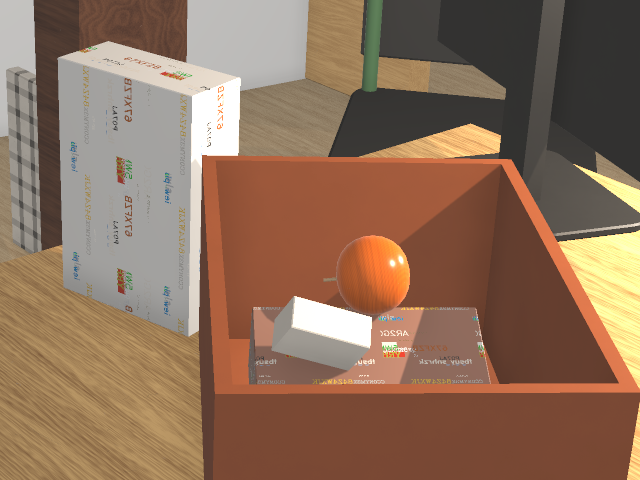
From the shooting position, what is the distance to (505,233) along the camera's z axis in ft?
3.984

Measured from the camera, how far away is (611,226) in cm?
152.3

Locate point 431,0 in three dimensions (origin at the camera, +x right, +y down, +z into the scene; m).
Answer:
(0.199, -0.428, 2.634)

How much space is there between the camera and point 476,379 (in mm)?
1097

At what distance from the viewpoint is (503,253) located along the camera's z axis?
122.1cm

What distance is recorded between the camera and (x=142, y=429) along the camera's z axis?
3.760 feet

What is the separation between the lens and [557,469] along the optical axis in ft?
3.013

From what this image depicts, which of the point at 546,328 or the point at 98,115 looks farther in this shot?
the point at 98,115

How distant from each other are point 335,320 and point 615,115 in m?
0.487

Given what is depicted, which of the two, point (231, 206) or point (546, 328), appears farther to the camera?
point (231, 206)

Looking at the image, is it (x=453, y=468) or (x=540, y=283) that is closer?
(x=453, y=468)

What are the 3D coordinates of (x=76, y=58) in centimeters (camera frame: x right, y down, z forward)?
(-20.9, -15.6, 126.2)

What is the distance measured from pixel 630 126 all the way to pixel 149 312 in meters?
0.488

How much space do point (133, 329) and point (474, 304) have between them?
29.9 centimetres

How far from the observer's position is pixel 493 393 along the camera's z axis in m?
0.890

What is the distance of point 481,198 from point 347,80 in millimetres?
2838

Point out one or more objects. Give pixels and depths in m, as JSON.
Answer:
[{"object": "box", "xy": [321, 333], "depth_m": 1.051}]

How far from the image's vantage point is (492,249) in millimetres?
1262
